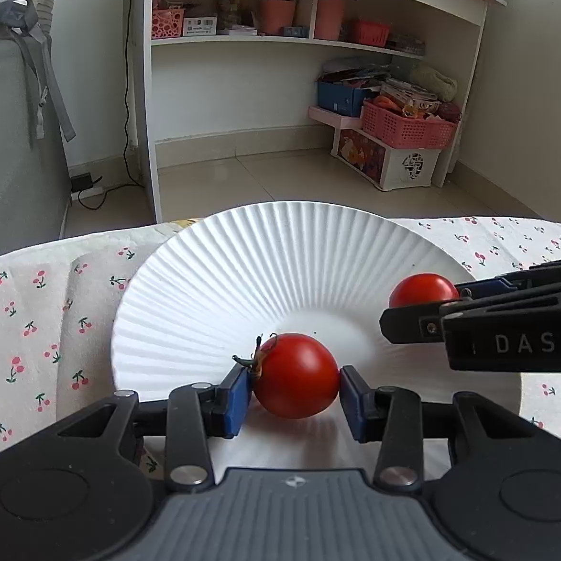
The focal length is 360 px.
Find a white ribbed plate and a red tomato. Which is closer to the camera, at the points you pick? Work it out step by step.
White ribbed plate: pixel (258, 268), depth ≈ 22.2 cm
Red tomato: pixel (297, 375), depth ≈ 13.7 cm
Compare the depths: 13.7 < 22.2
Closer: red tomato
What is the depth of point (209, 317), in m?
0.190
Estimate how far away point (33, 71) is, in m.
0.414
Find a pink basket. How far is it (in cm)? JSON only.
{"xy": [406, 123], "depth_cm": 92.7}
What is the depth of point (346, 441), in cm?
15.3
